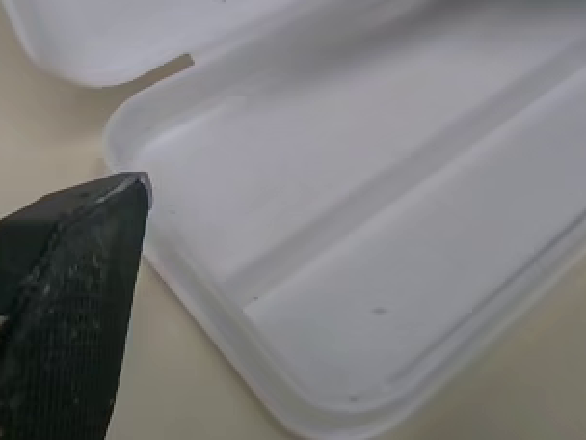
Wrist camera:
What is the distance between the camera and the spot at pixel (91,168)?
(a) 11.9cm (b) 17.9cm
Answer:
b
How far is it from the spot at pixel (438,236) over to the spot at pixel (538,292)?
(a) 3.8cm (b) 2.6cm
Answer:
b
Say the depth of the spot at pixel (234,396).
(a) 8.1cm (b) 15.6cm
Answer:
b
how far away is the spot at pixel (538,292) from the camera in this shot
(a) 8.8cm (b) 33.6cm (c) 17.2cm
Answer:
c
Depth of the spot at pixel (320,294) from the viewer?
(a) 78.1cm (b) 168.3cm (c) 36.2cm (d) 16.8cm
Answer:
d
